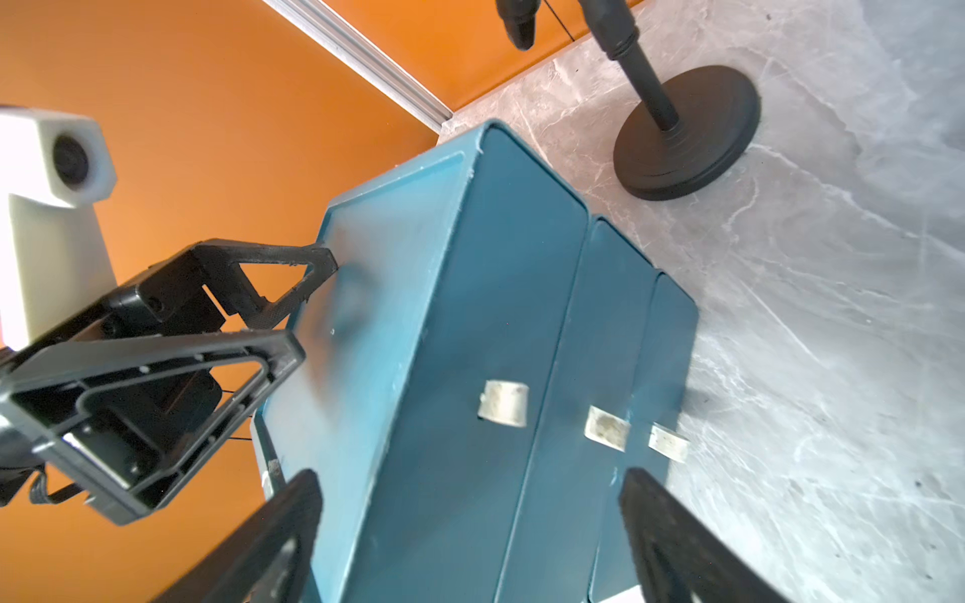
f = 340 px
<question>How far in front of the end effector tip, along its axis, is the drawer fronts, in millimetres?</question>
<answer>52 millimeters</answer>
<question>My fingers vs the pale tab handle: how far apart, left to right, in millimetres?</question>
<answer>right: 10 millimeters</answer>
<question>Where is the drawer fronts vertically relative to where my hand is pointing, in the wrist camera image, in millimetres?</question>
<answer>up: 23 millimeters</answer>
<question>What is the depth gap between the gripper fingertips and the pale tab handle, along the approach direction only, in millimetres?</question>
<answer>33 millimeters</answer>
